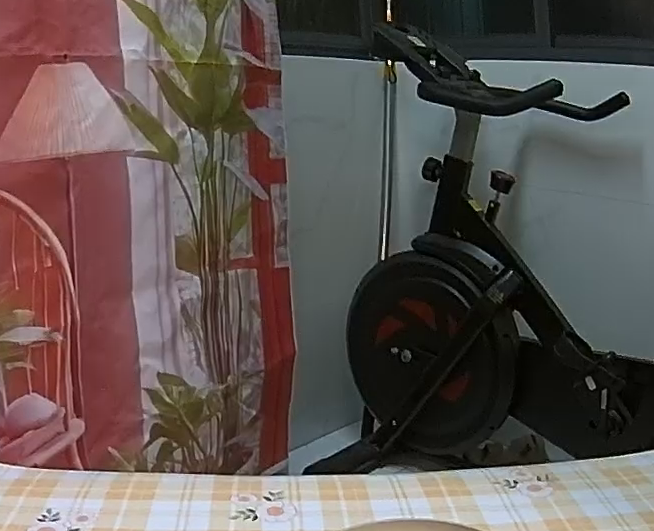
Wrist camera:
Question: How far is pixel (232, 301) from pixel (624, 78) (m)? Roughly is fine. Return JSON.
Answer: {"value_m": 1.1}

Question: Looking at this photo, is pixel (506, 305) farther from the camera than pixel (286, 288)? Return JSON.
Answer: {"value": true}

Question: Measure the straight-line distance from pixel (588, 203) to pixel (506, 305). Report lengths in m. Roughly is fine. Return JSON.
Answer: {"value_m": 0.4}

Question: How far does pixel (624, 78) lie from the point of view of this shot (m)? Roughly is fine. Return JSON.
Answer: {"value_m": 1.6}

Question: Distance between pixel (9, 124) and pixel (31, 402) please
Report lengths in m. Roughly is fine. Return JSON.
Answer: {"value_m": 0.3}

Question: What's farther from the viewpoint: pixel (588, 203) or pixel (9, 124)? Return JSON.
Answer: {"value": "pixel (588, 203)"}

